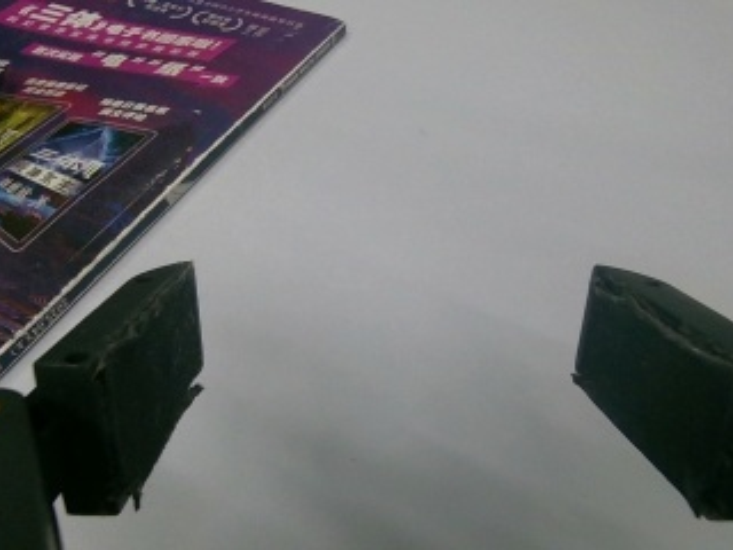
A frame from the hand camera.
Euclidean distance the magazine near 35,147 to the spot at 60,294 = 7.9 cm
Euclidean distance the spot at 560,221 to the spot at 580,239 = 1.0 cm
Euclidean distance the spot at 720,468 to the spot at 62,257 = 16.9 cm
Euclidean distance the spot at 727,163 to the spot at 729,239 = 4.3 cm
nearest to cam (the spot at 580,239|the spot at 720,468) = the spot at 720,468
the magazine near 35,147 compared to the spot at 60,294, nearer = the spot at 60,294
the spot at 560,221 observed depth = 17.3 cm
